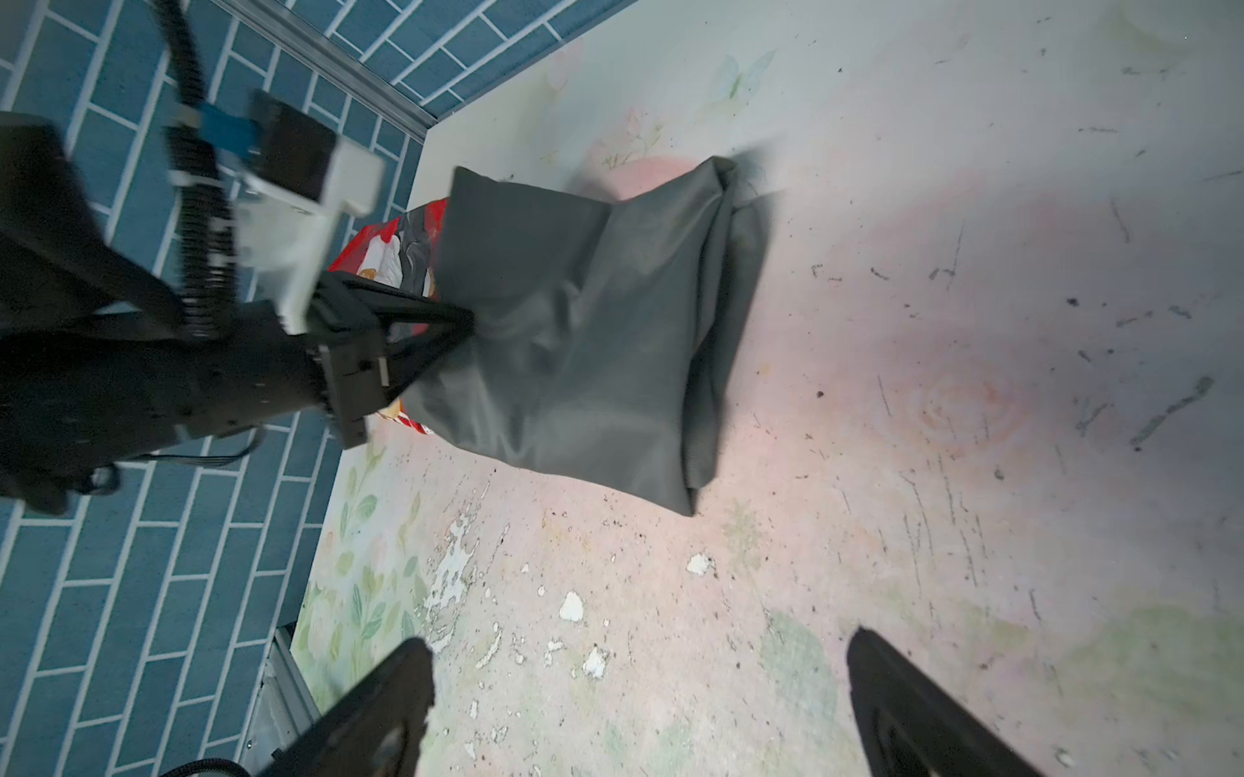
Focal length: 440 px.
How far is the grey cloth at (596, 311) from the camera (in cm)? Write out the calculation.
Real size: about 19.8 cm
Edge pixels: (435, 273), (737, 344)
Apparent size = sqrt((737 - 435)^2 + (344 - 273)^2) = 310 px
Depth = focal length * real size / apparent size = 440 * 19.8 / 310 = 28.1 cm
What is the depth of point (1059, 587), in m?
0.15
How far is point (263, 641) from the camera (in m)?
0.60
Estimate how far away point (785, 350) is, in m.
0.23
